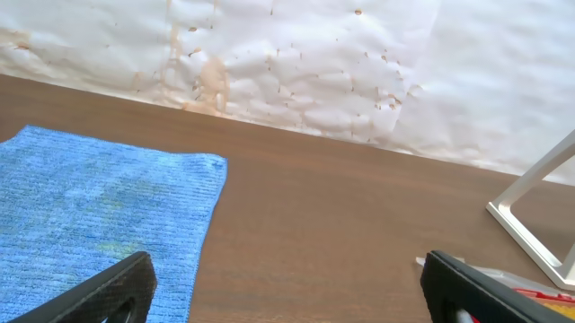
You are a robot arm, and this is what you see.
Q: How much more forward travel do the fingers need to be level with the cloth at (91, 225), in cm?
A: About 15.5 cm, forward only.
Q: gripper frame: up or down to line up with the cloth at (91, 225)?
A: The gripper should go down.
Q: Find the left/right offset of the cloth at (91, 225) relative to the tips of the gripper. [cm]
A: It comes to 20.8 cm to the left.
